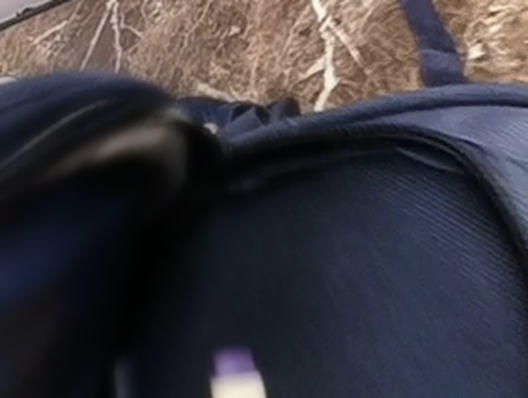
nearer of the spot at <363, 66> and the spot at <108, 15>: the spot at <363, 66>
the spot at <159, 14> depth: 18.3 inches
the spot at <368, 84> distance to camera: 13.7 inches
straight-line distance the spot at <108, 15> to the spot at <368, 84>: 9.8 inches
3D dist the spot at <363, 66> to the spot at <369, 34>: 0.9 inches
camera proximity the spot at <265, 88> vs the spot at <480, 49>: the spot at <480, 49>
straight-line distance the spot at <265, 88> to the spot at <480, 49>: 5.1 inches
